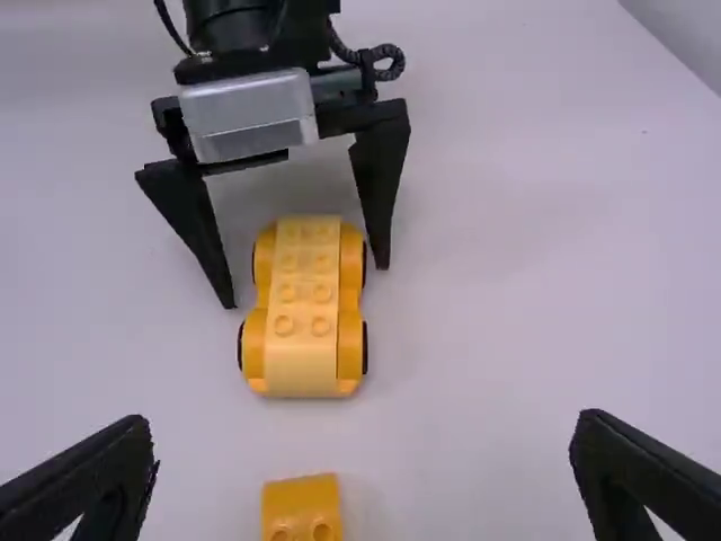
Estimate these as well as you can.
Prompt: Does the yellow block appear on the left or right relative to the tool tip?
Response: left

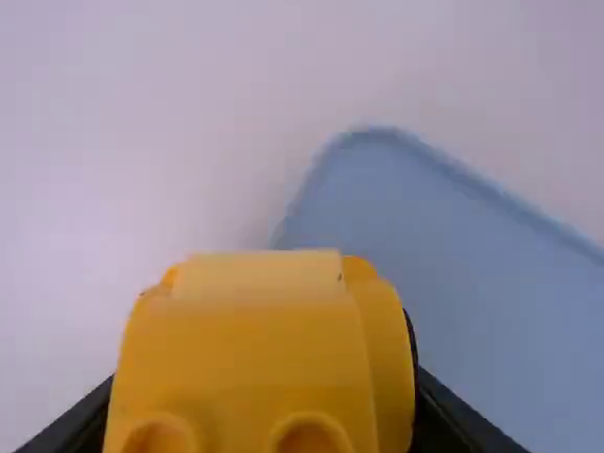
Prompt: Does the blue tray seen at (478, 287) appear on the left or right relative to the tool tip?
Response: right

